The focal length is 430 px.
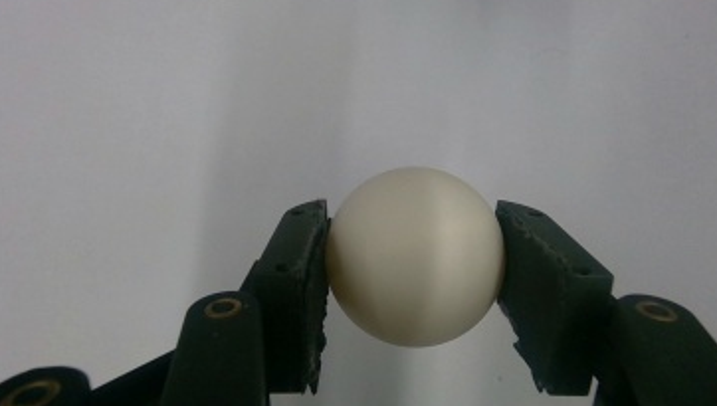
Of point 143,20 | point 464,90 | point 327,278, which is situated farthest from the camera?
point 143,20

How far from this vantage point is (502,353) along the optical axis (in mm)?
182

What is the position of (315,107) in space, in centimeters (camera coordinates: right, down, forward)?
(-2.2, -4.9, 22.1)

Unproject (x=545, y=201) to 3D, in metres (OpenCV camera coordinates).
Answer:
(0.084, -0.001, 0.190)

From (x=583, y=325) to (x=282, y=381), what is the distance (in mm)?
50

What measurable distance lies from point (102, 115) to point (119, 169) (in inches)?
1.39

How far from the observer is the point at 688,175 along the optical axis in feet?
0.588

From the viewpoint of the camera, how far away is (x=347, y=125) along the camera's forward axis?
216 millimetres

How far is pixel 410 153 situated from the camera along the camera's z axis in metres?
0.207

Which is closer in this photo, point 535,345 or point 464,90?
point 535,345

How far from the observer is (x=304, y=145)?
21.9cm

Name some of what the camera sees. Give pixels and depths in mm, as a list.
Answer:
- small round ball (414, 256): 76 mm

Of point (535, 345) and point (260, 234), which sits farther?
point (260, 234)

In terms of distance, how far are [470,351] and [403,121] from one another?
0.111 metres

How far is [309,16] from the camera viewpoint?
232 millimetres

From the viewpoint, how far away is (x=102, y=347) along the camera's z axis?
22.2cm

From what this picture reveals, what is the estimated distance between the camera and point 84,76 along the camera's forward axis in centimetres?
25.6

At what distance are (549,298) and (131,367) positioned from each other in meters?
0.217
